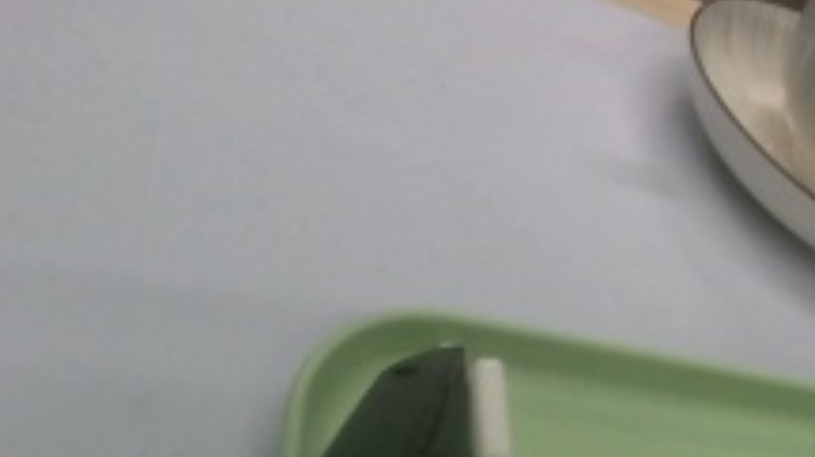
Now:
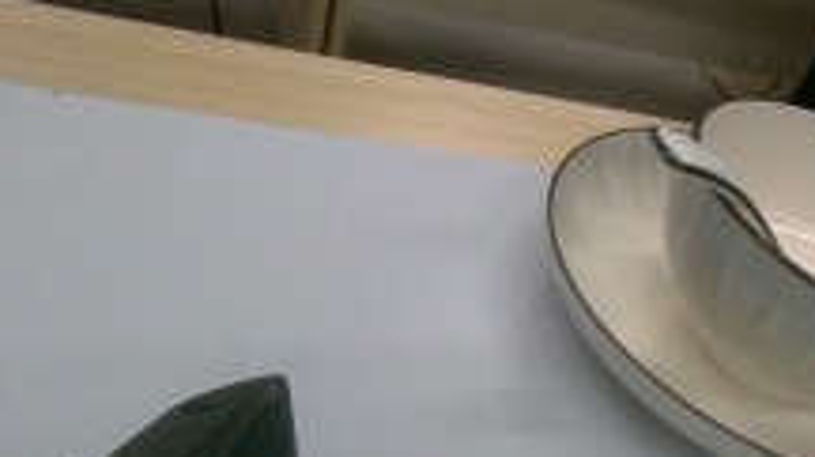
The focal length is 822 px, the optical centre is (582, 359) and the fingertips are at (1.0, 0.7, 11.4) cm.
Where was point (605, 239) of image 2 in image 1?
[727, 80]
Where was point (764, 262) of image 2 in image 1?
out of view
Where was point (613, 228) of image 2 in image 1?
[732, 76]
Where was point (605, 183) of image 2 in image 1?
[730, 39]
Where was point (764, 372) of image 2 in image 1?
out of view
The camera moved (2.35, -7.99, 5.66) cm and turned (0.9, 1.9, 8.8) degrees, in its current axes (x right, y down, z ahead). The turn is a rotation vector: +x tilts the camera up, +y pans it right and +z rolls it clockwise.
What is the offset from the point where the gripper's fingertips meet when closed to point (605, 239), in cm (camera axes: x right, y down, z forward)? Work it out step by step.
In image 1: (727, 80)
Lens distortion: small
With the camera's turn undone = (727, 80) rotated by (-0.9, -1.9, -8.8) degrees = (656, 79)
Shift in y = 79 - 239 = -160 px
Pixels from centre = 79 - 359 = -280 px
Depth = (focal length * move down - pixels from centre * move ahead) / shift = (822 * (-7.99) - (-280) * 5.66) / (-160) = (-6567.78 - (-1584.8)) / (-160) = -4982.98 / (-160) = 31.1 cm
Right of the camera = (x - centre x) * depth / focal length = (605 - 582) * 31.1 / 822 = 0.9 cm
Down from the camera = (y - centre y) * depth / focal length = (239 - 359) * 31.1 / 822 = -4.5 cm
From the fingertips = (right, down, depth) - fingertips = (0.9, -4.5, 31.1) - (1.0, 0.7, 11.4) = (-0.1, -5.2, 19.7) cm
Between the fingers? no
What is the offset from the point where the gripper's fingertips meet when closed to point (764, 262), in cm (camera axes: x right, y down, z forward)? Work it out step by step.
In image 1: out of view, so can't triangulate
Depth ≈ 22.0 cm
Right of the camera = (x - centre x) * depth / focal length = (764 - 582) * 22.0 / 822 = 4.9 cm
Down from the camera = (y - centre y) * depth / focal length = (262 - 359) * 22.0 / 822 = -2.6 cm
From the fingertips = (right, down, depth) - fingertips = (4.9, -2.6, 22.0) - (1.0, 0.7, 11.4) = (3.9, -3.3, 10.6) cm
Between the fingers? no
